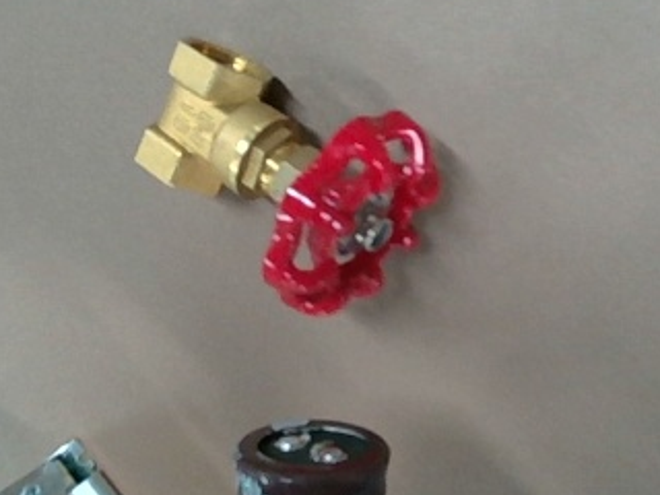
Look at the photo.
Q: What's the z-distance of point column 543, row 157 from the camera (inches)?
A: 7.7 in
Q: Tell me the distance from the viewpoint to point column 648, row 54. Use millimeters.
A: 183 mm
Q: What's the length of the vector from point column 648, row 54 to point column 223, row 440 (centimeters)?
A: 16.0 cm
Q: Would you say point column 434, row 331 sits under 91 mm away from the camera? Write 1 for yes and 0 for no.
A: 0
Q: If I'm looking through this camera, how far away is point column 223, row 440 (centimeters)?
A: 24.3 cm
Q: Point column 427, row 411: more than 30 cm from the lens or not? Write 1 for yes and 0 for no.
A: 0
